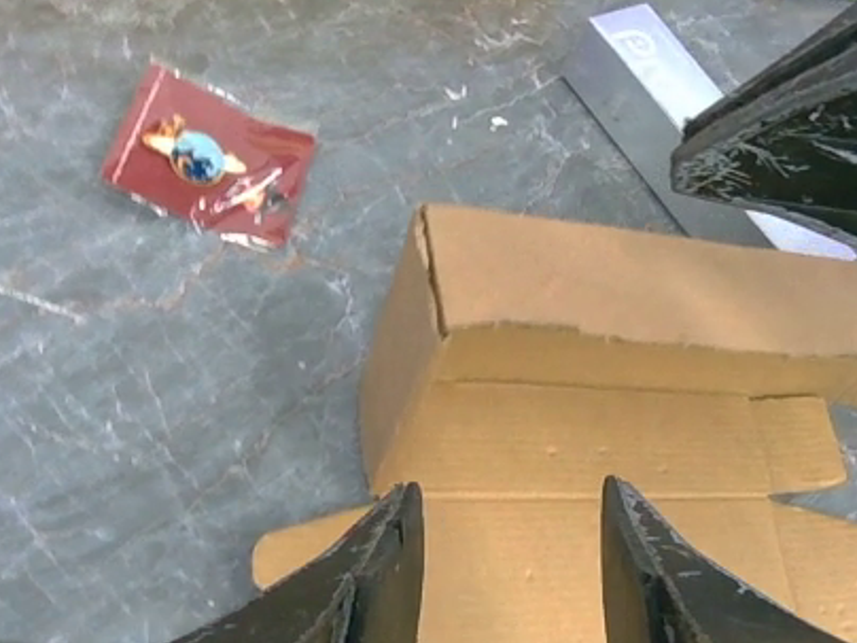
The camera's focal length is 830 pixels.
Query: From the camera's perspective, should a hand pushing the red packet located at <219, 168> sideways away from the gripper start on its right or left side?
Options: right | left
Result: right
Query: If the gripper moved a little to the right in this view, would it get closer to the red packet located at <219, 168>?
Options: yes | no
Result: no
